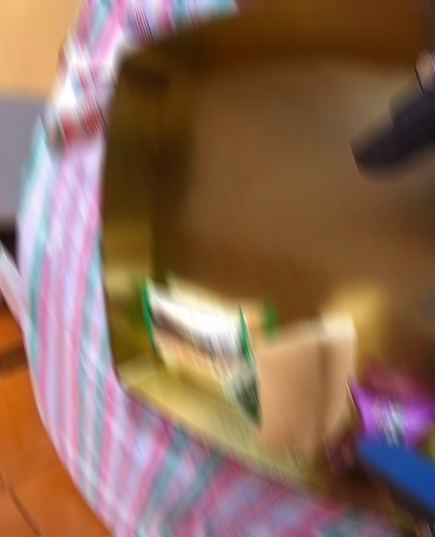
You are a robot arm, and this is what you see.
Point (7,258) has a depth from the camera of 689 millimetres.
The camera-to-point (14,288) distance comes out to 621 millimetres.
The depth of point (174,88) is 237 millimetres.
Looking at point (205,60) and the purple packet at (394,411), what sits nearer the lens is the purple packet at (394,411).
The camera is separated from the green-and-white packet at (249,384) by 184 millimetres.
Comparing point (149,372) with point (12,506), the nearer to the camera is point (149,372).
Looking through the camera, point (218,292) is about 243 millimetres away.
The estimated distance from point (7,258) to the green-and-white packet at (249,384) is 743 millimetres.
